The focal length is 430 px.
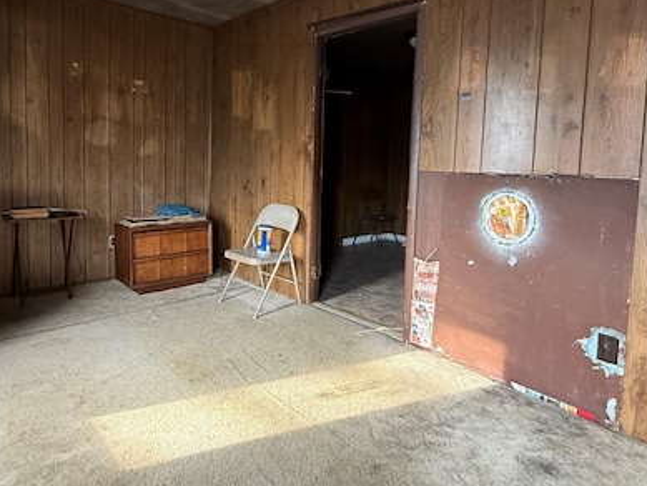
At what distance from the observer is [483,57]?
2.14 m

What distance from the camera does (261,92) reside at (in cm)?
351

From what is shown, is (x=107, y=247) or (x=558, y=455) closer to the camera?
(x=558, y=455)

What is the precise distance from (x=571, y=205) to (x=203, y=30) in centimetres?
353

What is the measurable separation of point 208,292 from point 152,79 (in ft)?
6.44

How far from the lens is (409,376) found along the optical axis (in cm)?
231

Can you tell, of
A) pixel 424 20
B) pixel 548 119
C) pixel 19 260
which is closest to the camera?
pixel 548 119

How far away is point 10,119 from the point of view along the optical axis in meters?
3.03

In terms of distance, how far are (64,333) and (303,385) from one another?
5.07 feet

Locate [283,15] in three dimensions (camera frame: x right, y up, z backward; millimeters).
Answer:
(-325, 1830, -3243)

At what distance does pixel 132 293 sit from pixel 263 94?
1934 millimetres

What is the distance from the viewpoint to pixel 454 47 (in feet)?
7.34

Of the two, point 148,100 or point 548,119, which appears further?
point 148,100

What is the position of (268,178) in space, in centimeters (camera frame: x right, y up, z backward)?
(-47, 56, -356)

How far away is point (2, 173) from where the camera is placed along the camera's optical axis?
121 inches

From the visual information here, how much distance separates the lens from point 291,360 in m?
2.44

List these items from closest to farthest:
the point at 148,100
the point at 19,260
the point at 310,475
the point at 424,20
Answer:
the point at 310,475 → the point at 424,20 → the point at 19,260 → the point at 148,100

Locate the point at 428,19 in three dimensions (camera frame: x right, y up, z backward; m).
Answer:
(0.59, 1.28, -2.33)

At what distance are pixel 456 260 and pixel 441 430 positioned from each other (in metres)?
0.88

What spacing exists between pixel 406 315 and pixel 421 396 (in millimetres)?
634

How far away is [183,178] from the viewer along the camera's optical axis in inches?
159

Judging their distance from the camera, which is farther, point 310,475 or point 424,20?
point 424,20

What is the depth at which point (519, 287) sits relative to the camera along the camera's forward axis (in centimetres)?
216
